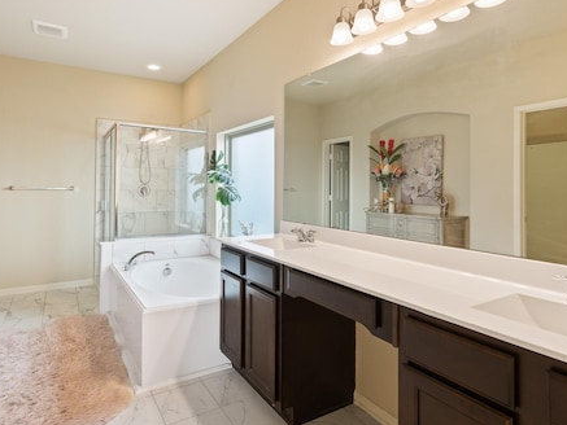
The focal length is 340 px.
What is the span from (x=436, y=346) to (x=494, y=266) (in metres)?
0.56

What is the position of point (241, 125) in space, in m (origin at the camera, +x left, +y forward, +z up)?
(0.38, 3.01, 0.79)

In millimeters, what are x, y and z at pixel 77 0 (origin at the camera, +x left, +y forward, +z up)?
(1568, 2384, 1610)

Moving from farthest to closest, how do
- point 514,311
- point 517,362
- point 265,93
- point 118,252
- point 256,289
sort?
1. point 118,252
2. point 265,93
3. point 256,289
4. point 514,311
5. point 517,362

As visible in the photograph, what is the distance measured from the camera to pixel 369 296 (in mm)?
1255

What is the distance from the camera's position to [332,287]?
1.41 meters

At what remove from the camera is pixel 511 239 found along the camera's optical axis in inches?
54.6

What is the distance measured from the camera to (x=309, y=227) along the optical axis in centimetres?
234

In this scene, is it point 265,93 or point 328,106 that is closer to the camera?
point 328,106

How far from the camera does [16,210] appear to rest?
3.54m

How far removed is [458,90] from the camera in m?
1.53

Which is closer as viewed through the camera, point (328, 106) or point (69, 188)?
point (328, 106)

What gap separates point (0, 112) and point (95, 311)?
239cm

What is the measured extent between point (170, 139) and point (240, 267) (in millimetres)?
2238

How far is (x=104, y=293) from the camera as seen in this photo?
3163mm

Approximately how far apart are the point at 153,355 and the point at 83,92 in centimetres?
326

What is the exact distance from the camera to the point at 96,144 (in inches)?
153

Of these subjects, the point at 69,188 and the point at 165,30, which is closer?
the point at 165,30

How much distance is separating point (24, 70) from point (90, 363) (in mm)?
3236

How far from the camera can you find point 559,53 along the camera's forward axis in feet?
4.06

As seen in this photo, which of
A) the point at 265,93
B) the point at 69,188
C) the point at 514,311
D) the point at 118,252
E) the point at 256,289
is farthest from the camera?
the point at 69,188

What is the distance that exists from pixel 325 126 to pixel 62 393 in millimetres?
2251

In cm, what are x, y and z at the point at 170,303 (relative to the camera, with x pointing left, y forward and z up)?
(72, 213, -57)
